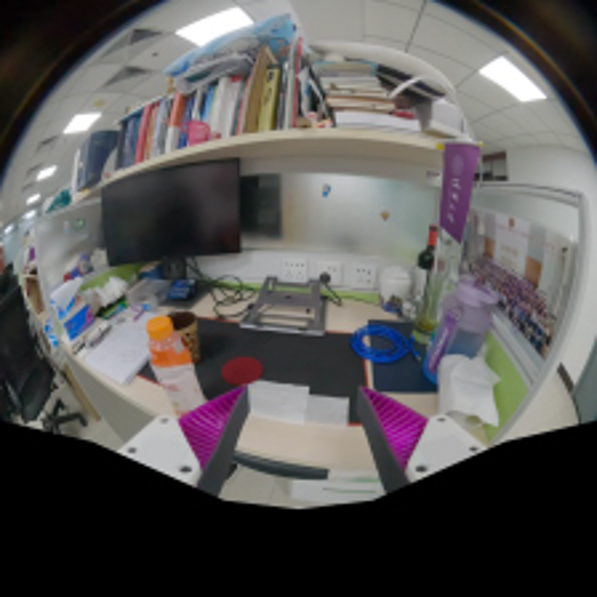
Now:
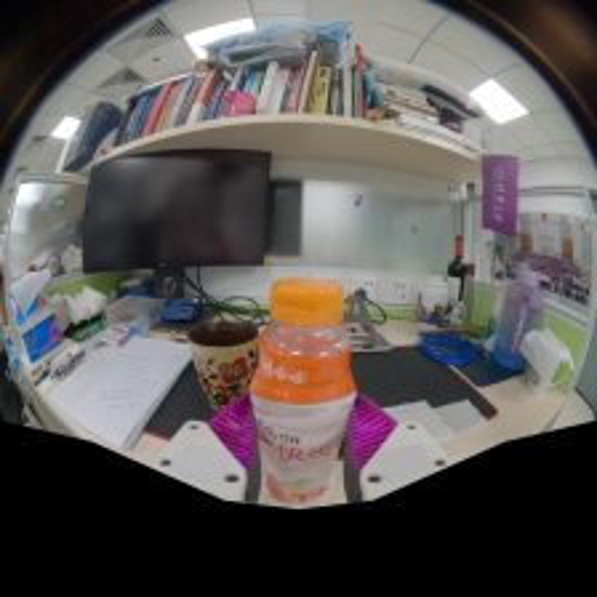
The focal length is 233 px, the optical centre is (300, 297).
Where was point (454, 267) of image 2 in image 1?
[424, 258]
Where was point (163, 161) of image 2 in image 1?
[155, 178]
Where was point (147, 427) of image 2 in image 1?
[139, 373]
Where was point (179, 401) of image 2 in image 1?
hidden
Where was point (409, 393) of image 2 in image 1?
[304, 376]
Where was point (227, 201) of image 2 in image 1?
[207, 205]
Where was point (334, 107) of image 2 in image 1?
[279, 114]
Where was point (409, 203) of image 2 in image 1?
[380, 190]
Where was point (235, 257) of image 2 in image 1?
[218, 248]
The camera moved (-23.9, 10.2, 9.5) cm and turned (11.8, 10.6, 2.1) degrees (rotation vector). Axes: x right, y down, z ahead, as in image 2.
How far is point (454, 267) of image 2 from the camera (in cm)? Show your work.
In image 1: (424, 258)
Lens distortion: too large to triangulate
Depth ≈ 61.5 cm
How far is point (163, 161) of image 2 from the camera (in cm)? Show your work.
In image 1: (155, 178)
Lens distortion: too large to triangulate
Depth ≈ 45.9 cm
